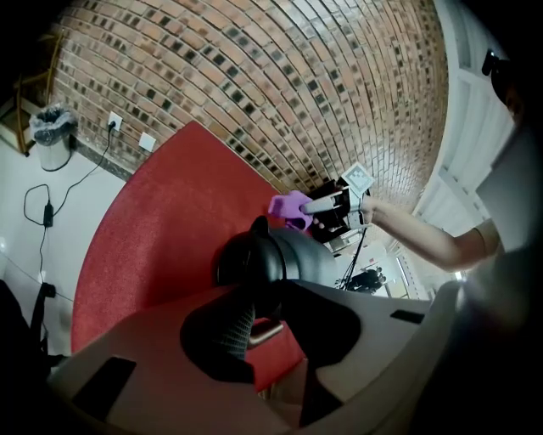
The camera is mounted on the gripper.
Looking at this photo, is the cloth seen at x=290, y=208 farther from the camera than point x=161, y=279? Yes
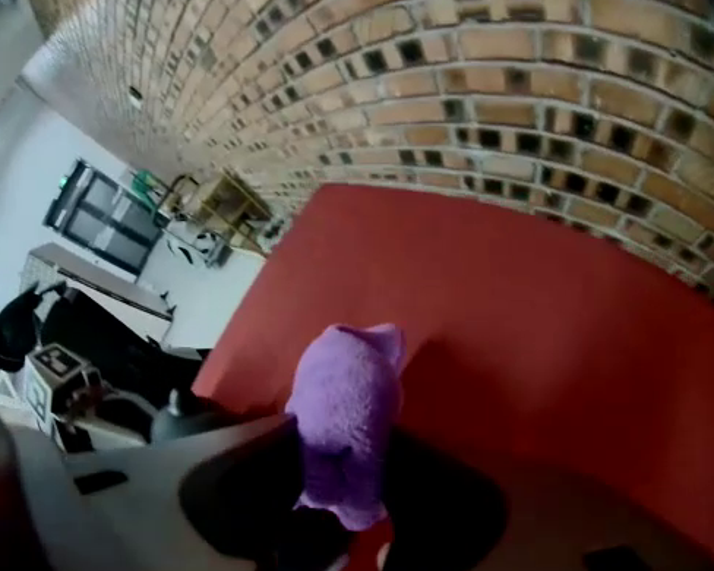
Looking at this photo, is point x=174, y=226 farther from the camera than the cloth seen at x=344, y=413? Yes
